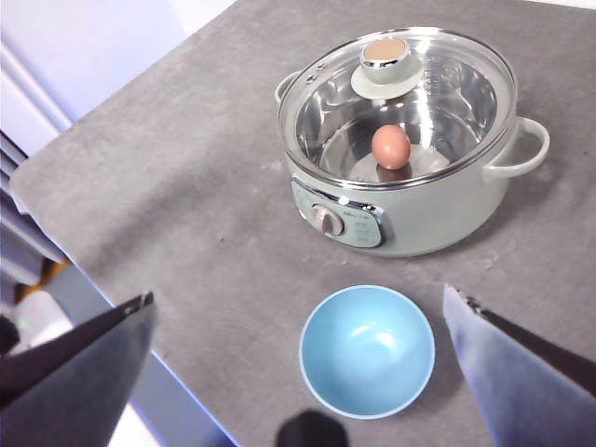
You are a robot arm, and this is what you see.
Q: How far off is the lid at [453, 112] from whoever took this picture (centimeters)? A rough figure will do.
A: 49 cm
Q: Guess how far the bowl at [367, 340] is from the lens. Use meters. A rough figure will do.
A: 0.42 m
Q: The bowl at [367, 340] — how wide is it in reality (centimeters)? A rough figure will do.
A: 12 cm
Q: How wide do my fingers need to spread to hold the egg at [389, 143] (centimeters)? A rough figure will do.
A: 4 cm
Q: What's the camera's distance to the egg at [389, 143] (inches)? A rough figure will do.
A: 18 in
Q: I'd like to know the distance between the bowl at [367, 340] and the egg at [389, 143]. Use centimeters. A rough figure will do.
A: 21 cm
